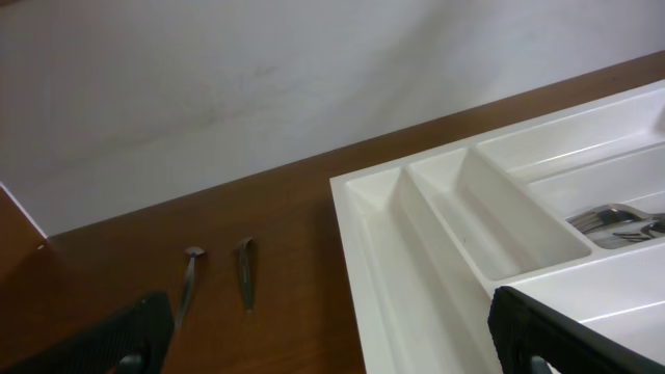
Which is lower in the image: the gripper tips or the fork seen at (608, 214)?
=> the gripper tips
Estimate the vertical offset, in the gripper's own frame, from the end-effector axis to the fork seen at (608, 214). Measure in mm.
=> 88 mm down
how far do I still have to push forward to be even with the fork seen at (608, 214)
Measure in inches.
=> 7.9 in
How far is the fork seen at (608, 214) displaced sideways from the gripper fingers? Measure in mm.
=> 257 mm to the right
